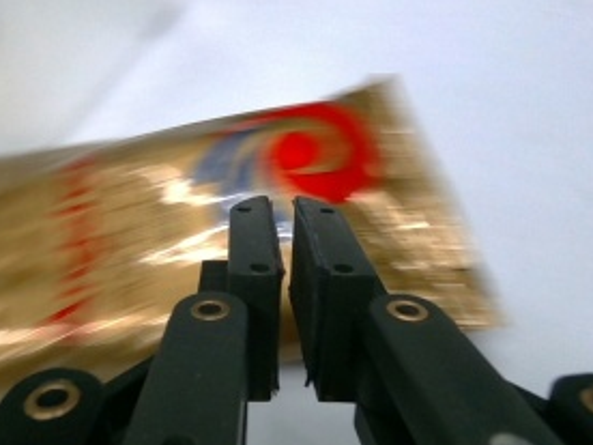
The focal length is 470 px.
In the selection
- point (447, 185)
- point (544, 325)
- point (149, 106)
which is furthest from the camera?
point (149, 106)

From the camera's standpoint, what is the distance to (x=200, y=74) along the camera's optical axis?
209 mm

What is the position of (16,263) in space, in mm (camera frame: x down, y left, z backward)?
(12, 85, -132)

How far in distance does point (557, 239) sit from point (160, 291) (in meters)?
0.131

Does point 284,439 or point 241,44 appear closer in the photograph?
point 284,439

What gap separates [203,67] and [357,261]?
0.161m

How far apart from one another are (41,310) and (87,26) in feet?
0.532

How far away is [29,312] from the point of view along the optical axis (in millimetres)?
125

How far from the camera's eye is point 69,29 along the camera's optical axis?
0.732ft

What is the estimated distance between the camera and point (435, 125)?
7.61 inches

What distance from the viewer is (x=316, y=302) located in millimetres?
78

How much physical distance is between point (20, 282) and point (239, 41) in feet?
0.492

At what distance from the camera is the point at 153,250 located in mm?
134

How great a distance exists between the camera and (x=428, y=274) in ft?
0.434

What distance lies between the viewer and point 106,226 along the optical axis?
0.452 ft

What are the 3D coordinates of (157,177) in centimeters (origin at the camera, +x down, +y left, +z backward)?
(-1.4, 4.4, -14.4)

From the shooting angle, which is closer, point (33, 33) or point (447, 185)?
point (447, 185)

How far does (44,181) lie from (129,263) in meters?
0.042

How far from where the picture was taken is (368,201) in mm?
141

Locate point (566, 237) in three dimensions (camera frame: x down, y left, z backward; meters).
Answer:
(0.005, -0.089, -0.166)

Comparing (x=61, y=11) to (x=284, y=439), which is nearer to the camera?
(x=284, y=439)

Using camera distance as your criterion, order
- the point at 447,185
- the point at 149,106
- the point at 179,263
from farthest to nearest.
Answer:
the point at 149,106 > the point at 447,185 > the point at 179,263

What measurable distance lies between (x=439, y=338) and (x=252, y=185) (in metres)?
0.089
